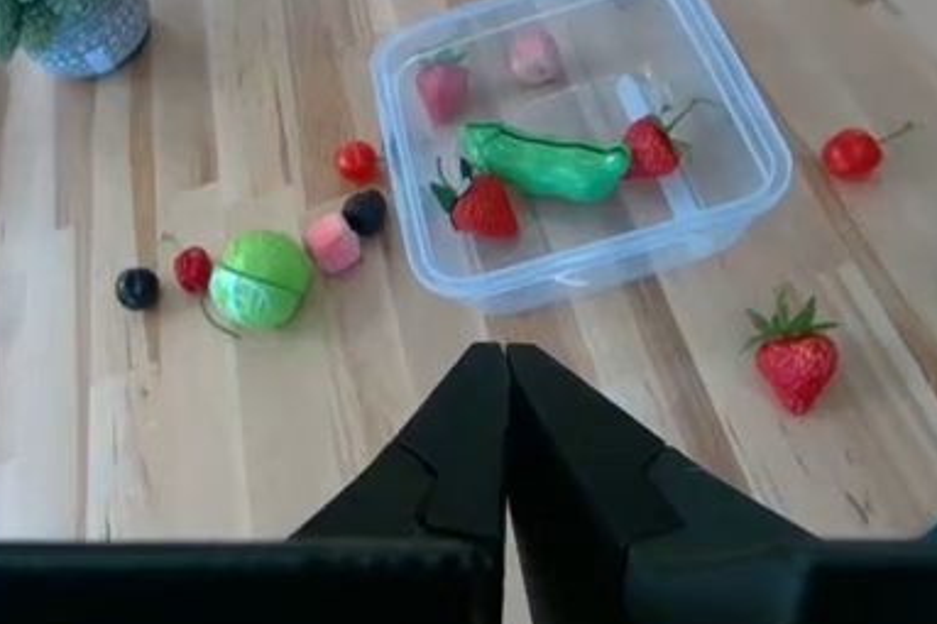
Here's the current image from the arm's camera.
true width of the large bright green fruit at column 260, row 275 (cm) = 4.6
the green pod at column 554, row 167 width (cm) = 3.2
deeper of the strawberry at column 793, row 351 and the green pod at column 554, row 167 = green pod
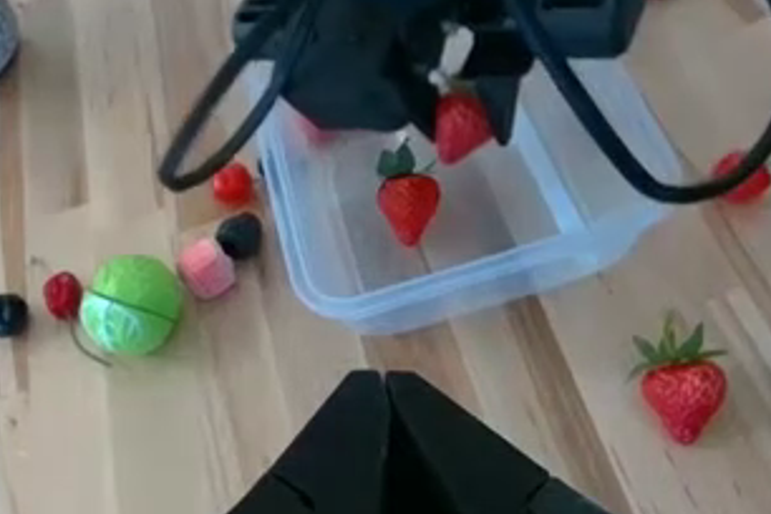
true width of the larger green fruit at column 132, row 301 (cm) = 4.6
